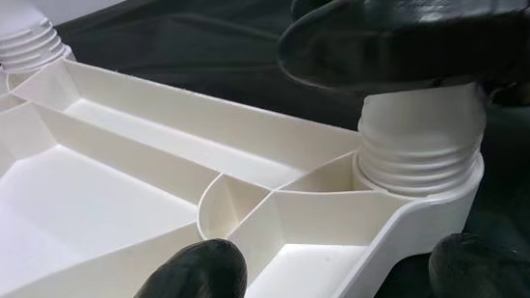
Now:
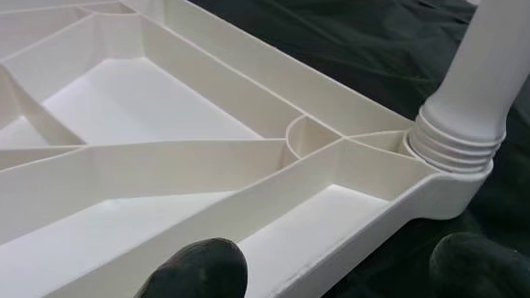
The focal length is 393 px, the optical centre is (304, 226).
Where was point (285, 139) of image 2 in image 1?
[203, 214]
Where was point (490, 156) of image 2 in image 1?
moved
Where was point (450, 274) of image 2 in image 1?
on the gripper
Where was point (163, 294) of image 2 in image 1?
on the gripper
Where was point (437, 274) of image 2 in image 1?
on the gripper
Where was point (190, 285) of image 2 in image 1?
on the gripper
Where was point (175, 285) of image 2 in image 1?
on the gripper
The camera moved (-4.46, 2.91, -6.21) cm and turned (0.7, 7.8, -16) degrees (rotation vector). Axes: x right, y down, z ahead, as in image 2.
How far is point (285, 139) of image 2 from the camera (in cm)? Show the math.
In image 1: (203, 214)
Lens distortion: small
Corrected for the turn = (203, 214) rotated by (-0.7, -7.8, 16) degrees = (151, 182)
Shift in x = 151 - 285 = -134 px
Pixels from centre = 151 - 304 = -153 px
Depth = (focal length · move right - pixels from centre · move ahead) / shift = (393 · (-4.46) - (-153) · (-6.21)) / (-134) = (-1752.78 - 950.13) / (-134) = -2702.91 / (-134) = 20.2 cm
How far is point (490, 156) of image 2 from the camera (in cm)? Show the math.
In image 1: it moved, so can't triangulate
Depth by eye ≈ 20.3 cm
